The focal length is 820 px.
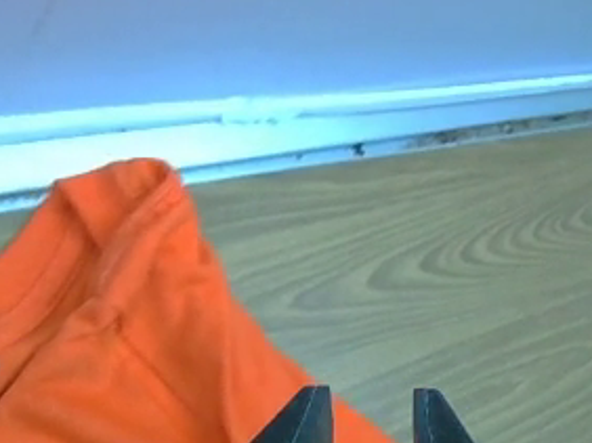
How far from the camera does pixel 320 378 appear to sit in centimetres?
37.0

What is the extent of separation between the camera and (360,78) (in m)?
0.43

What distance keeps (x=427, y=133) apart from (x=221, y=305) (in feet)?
0.59

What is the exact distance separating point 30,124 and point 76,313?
83mm

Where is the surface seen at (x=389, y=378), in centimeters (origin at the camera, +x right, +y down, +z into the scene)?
(4.5, 7.5, 38.7)

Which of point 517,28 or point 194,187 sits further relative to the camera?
point 517,28

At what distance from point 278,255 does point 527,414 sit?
16.0 cm

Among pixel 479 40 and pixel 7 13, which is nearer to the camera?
pixel 7 13

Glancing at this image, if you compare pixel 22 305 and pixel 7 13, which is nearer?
pixel 7 13

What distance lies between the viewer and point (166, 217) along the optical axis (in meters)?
0.35

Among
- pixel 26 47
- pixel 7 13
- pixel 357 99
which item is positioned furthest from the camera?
pixel 357 99

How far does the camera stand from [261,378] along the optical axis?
34.7cm

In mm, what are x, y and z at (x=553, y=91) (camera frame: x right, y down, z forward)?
(169, -86, 532)

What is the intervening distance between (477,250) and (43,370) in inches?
9.38

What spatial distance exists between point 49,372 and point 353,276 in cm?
15.2

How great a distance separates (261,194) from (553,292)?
0.19m

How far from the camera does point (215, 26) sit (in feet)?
1.07

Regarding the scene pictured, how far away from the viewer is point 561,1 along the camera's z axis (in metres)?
0.41

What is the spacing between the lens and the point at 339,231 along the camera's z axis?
407 mm

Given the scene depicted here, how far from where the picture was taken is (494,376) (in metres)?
0.42

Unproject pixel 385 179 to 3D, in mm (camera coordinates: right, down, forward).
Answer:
(48, -22, 433)

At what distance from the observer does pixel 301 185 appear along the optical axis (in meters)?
0.41

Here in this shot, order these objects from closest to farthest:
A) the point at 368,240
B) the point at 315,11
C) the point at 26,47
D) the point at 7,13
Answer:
the point at 7,13 → the point at 26,47 → the point at 315,11 → the point at 368,240
